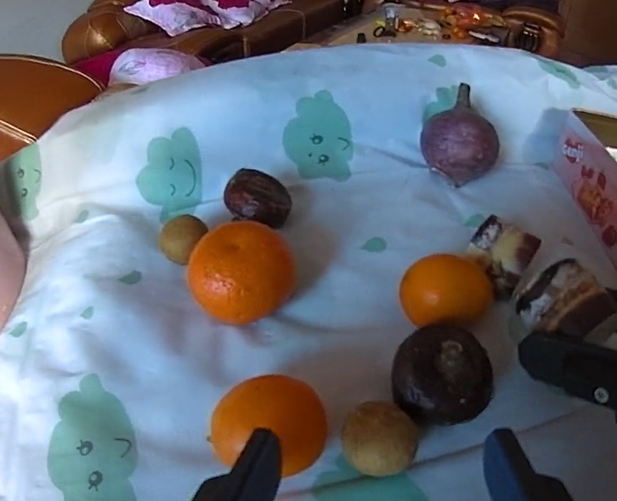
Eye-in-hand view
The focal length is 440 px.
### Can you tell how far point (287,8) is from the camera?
2.645 metres

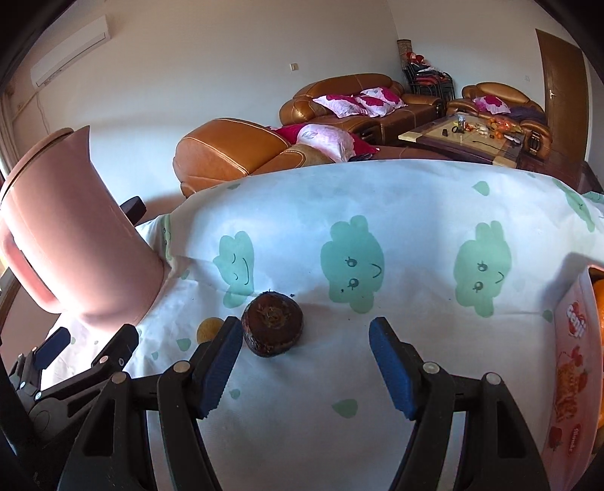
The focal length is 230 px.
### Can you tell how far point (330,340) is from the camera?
0.140 metres

